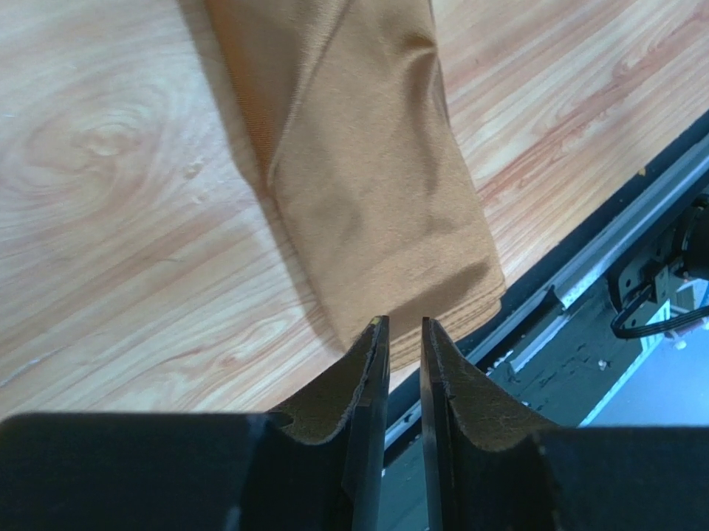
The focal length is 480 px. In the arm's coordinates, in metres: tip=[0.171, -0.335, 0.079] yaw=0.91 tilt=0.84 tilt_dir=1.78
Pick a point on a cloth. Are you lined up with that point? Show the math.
Cloth: pixel (332, 61)
Going straight down, the gripper lands at: (313, 279)
Error right in the image: about 0.007 m
Error up in the image: about 0.085 m
Image right, in the arm's axes = (cos(yaw), sin(yaw)) = (cos(0.91), sin(0.91)) = (0.614, 0.790)
Image up, in the arm's axes = (-sin(yaw), cos(yaw)) = (-0.790, 0.614)
Move = error right * image right + error up * image up = 0.007 * (0.614, 0.790) + 0.085 * (-0.790, 0.614) = (-0.063, 0.058) m
New position = tip + move = (0.171, -0.335) + (-0.063, 0.058) = (0.108, -0.277) m
Distance to move = sqrt((-0.063)^2 + 0.058^2) = 0.086 m
Lined up (within 0.02 m)? 0.086 >= 0.02, so no
